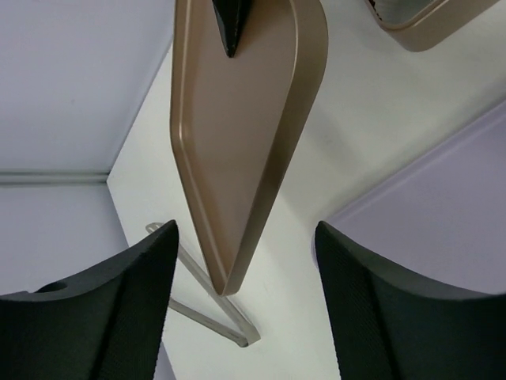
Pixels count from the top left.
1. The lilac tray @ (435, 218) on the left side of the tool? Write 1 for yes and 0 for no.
0
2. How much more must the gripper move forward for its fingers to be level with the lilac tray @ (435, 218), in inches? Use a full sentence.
Along the gripper's pointing direction, the lilac tray @ (435, 218) lies ahead of the fingertips by 2.7 in.
